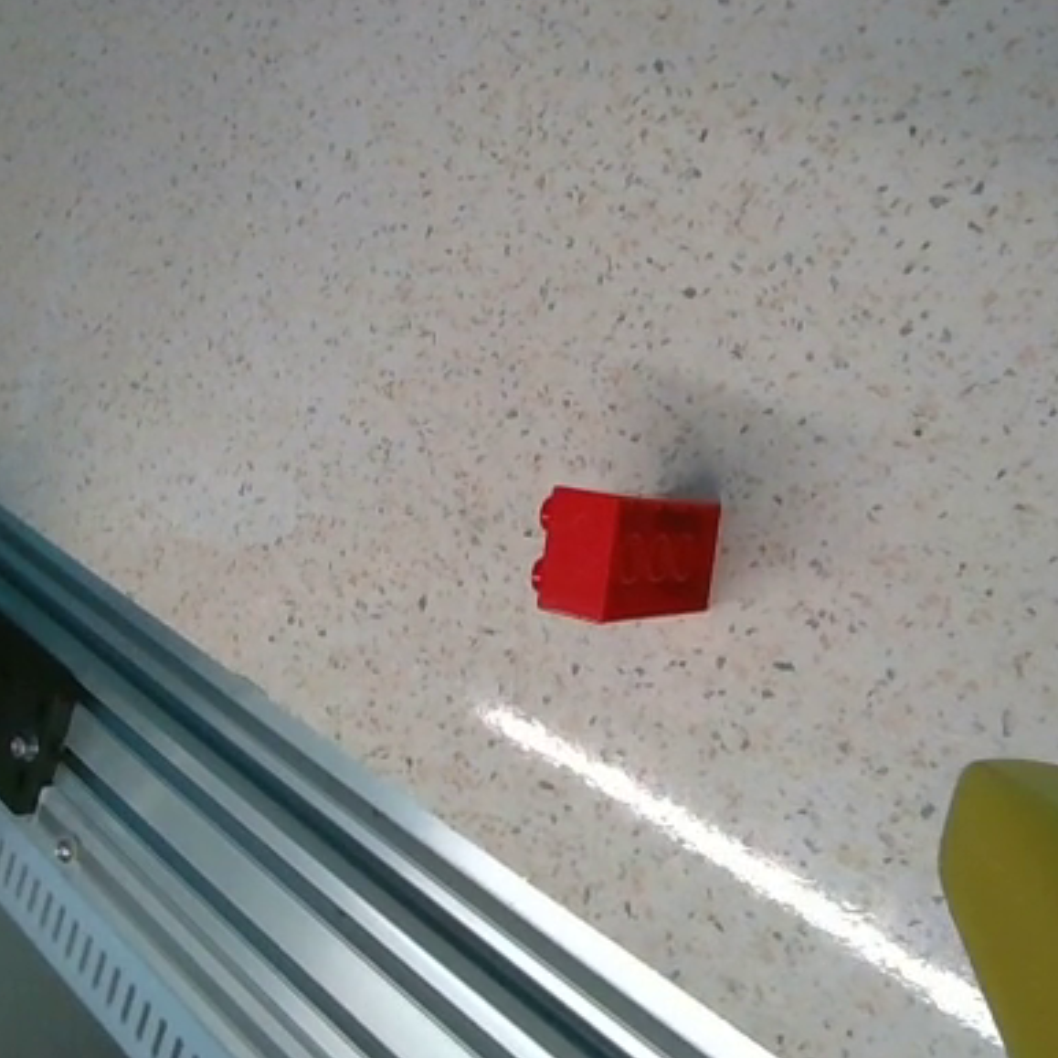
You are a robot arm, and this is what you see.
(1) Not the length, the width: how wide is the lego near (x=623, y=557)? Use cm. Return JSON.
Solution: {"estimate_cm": 3.2}
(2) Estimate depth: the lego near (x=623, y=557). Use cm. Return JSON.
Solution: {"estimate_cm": 27.2}
